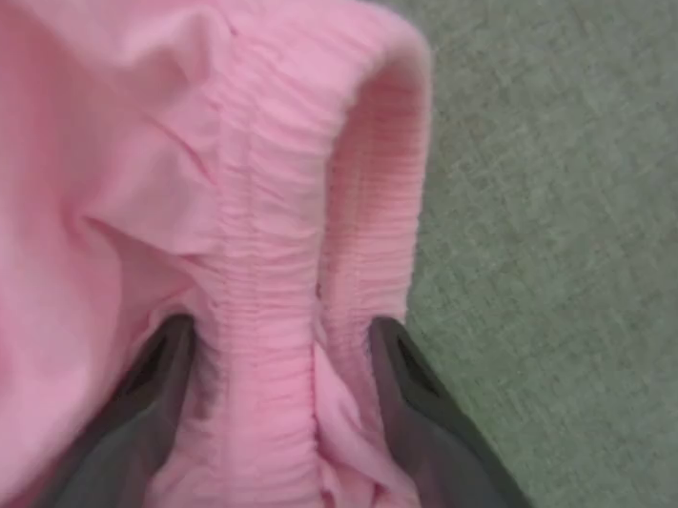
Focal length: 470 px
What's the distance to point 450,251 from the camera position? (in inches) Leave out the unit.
4.2
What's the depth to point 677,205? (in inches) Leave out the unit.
4.9
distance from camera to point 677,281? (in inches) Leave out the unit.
5.0
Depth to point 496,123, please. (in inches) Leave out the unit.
4.3
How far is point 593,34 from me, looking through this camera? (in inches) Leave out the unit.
4.5
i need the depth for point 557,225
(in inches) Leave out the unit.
4.5
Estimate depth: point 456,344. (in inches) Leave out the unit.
4.3
